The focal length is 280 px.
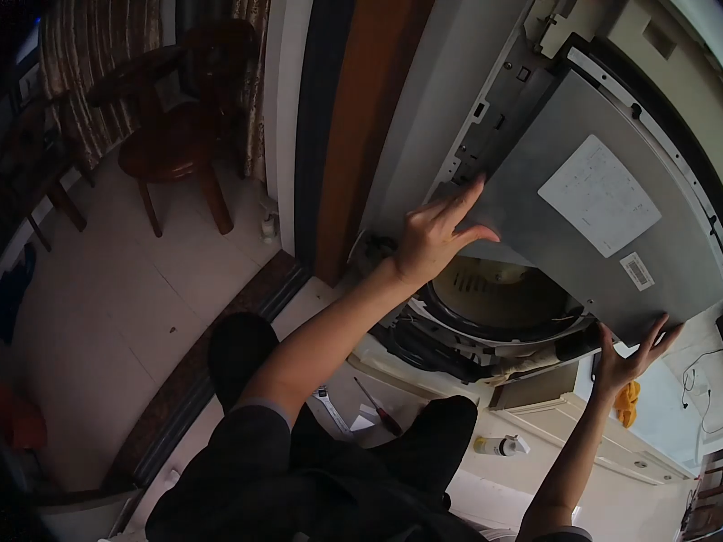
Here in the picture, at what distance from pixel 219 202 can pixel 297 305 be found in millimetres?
530

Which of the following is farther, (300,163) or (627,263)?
(300,163)

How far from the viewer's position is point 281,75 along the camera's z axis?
45.0cm

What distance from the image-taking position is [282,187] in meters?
0.728

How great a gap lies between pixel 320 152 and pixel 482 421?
971 millimetres

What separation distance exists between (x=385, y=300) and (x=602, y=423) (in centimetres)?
39.5

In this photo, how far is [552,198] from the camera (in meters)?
0.222

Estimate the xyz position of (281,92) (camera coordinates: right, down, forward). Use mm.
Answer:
(-176, -371, 479)

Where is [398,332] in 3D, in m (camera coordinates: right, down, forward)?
(0.108, 0.184, 0.809)

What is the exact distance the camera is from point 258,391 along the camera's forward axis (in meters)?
0.275

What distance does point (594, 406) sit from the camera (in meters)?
0.265

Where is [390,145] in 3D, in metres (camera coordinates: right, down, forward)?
(0.075, -0.348, 0.715)

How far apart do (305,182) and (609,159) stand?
0.601 meters

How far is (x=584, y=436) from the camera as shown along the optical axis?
0.258m

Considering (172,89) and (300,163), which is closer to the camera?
(300,163)

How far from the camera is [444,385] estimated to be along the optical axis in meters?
0.803

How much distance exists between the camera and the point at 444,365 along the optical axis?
798 mm

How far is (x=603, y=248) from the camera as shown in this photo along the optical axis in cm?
21.5

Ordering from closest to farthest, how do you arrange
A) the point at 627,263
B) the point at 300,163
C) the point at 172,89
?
the point at 627,263, the point at 300,163, the point at 172,89

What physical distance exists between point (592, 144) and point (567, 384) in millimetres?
619

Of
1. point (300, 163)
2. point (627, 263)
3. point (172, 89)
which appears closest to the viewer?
point (627, 263)

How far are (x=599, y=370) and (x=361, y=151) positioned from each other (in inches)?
21.84
